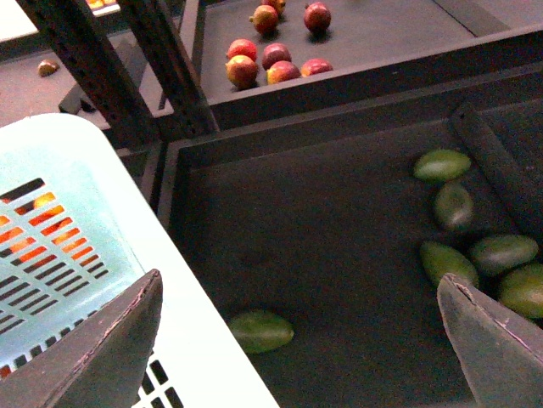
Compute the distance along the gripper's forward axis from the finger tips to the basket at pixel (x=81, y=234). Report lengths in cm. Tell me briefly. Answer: 14.7 centimetres in the pointing direction.
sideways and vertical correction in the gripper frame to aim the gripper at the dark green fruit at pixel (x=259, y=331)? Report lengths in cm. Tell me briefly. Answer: Go 2.6 centimetres to the left and 31.0 centimetres down.
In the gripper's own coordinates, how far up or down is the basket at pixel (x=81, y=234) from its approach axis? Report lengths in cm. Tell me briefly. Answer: The gripper should go 8.4 centimetres down.
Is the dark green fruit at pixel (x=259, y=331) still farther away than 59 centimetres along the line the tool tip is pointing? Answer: no
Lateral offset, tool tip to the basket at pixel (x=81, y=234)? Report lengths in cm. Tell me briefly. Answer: It comes to 16.1 centimetres to the left.
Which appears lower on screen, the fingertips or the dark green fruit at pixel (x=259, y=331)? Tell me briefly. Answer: In the camera image, the dark green fruit at pixel (x=259, y=331) appears lower than the fingertips.
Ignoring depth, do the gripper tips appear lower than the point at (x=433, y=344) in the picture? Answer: No.
